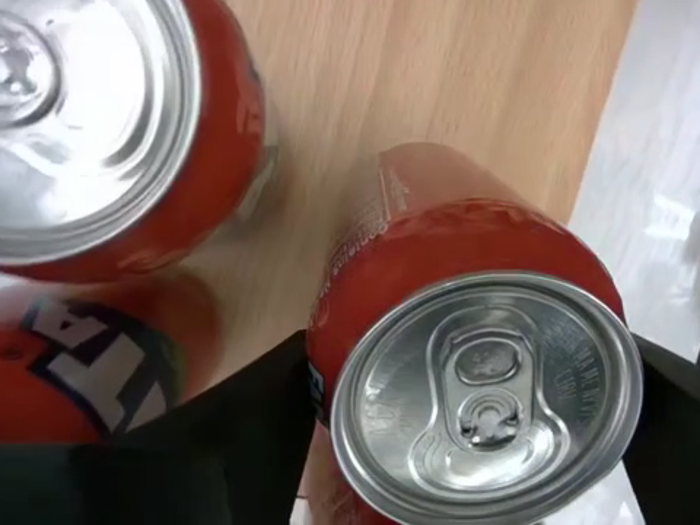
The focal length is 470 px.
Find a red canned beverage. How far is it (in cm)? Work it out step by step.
Position in the image: (474, 350)
Edge pixels: (309, 332), (632, 339)
Size in the image = sqrt((632 - 309)**2 + (339 - 332)**2) = 323 px
Physical size ~ 5.8 cm
Distance = focal length * physical size / size in the image = 470 * 5.8 / 323 = 8.4 cm
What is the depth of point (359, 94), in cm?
19.0
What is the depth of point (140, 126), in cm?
6.6
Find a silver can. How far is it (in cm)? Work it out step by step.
Position in the image: (486, 398)
Edge pixels: (334, 398), (640, 398)
Size in the image = 640 - 334 = 306 px
Physical size ~ 5.4 cm
Distance = focal length * physical size / size in the image = 470 * 5.4 / 306 = 8.3 cm
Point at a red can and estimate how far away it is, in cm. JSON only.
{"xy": [69, 363], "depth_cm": 9.1}
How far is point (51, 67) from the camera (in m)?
0.06
